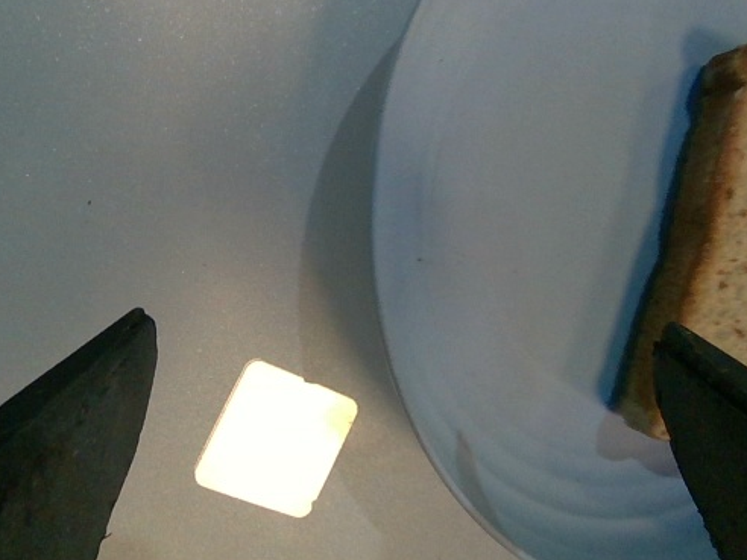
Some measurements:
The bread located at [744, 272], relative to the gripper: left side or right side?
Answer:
right
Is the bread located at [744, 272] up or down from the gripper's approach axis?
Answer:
down
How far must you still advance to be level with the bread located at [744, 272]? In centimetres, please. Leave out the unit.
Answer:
5.8
